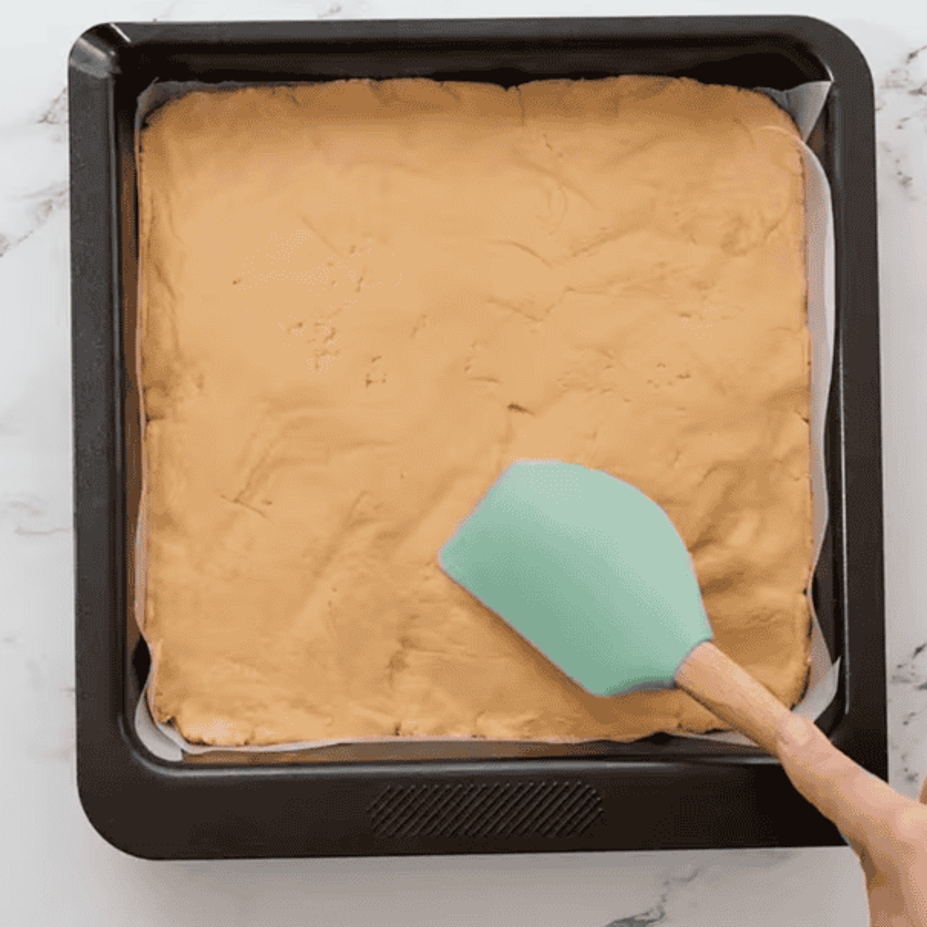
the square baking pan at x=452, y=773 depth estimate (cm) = 48.2
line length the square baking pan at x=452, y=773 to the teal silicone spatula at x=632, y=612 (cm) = 7.5
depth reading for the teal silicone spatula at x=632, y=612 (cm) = 47.2
